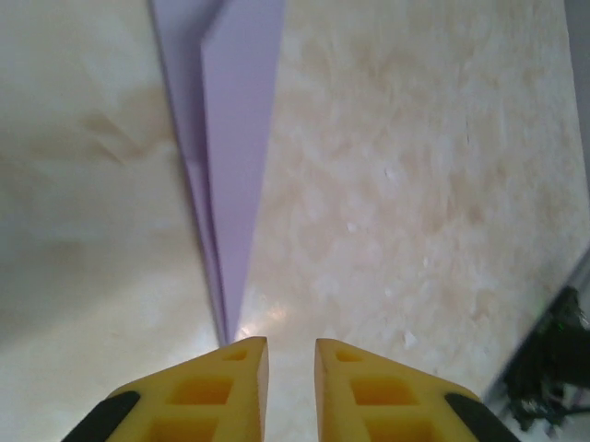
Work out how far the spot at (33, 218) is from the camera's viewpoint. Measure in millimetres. 124
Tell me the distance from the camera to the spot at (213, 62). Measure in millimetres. 156
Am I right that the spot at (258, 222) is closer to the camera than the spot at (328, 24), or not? Yes.
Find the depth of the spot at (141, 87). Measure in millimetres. 147
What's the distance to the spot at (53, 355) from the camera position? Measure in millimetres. 127
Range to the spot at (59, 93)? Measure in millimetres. 129
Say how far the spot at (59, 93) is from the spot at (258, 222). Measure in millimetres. 96
